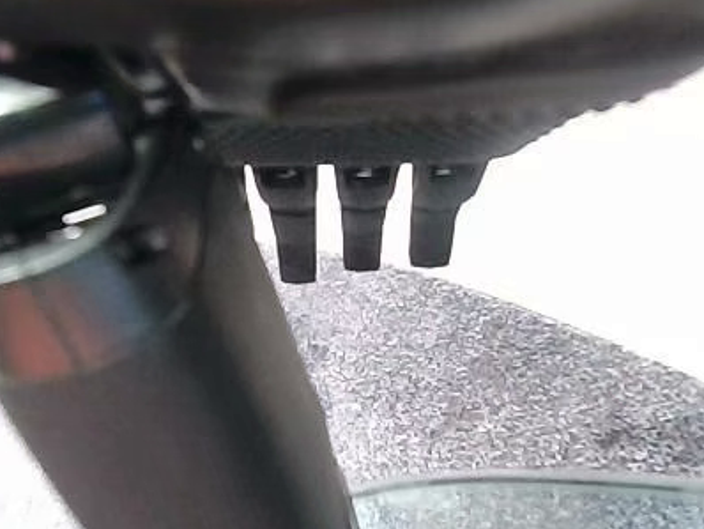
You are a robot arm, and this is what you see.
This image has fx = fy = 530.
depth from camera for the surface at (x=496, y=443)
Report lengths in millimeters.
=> ~489 millimeters
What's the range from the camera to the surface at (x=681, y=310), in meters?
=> ~0.482 meters
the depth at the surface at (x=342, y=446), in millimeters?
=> ~557 millimeters
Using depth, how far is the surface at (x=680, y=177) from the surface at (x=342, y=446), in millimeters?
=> ~430 millimeters
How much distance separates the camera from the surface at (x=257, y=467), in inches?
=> ~2.3 inches
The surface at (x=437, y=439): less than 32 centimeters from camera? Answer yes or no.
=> No
